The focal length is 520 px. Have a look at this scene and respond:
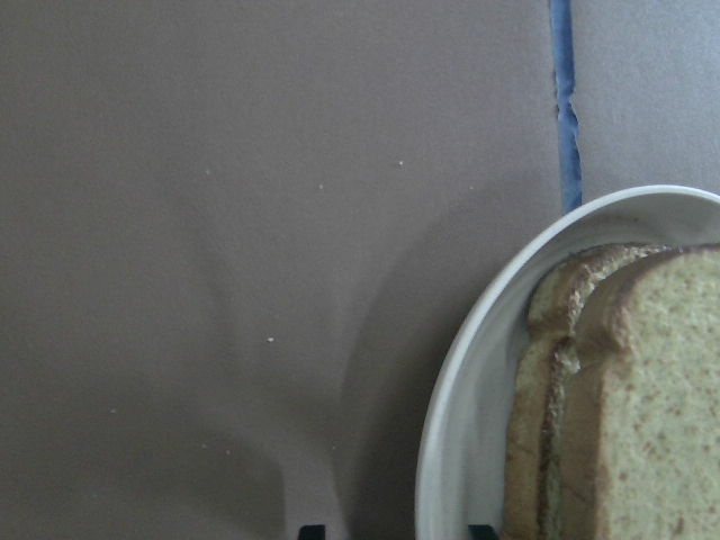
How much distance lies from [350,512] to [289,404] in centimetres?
4.2

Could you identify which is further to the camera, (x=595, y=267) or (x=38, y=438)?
(x=595, y=267)

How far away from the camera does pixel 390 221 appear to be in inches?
6.89

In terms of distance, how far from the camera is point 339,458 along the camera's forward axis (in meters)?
0.169

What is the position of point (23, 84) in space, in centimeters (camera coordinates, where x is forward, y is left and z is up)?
(13.8, 9.0, 5.0)

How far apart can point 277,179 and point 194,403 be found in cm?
7.2

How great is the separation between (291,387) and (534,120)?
0.131 metres

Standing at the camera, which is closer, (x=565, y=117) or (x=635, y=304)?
(x=635, y=304)

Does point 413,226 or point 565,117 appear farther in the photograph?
point 565,117

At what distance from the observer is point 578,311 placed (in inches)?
6.55

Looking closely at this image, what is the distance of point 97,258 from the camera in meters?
0.145

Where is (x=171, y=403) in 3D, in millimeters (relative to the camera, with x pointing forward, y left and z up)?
(152, 55, -38)

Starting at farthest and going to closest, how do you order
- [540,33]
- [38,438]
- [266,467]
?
[540,33]
[266,467]
[38,438]

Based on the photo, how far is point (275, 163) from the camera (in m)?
0.162

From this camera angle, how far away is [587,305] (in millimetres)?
162

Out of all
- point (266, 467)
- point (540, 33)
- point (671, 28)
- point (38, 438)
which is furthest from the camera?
point (671, 28)

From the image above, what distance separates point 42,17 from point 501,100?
0.478 feet

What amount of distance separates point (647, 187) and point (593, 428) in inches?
3.34

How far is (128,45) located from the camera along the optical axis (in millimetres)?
147

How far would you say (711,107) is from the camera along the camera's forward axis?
0.228 meters

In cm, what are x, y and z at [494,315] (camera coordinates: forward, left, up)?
(17.0, -4.3, -1.4)

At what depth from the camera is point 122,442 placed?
148 mm

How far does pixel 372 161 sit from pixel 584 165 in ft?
0.290
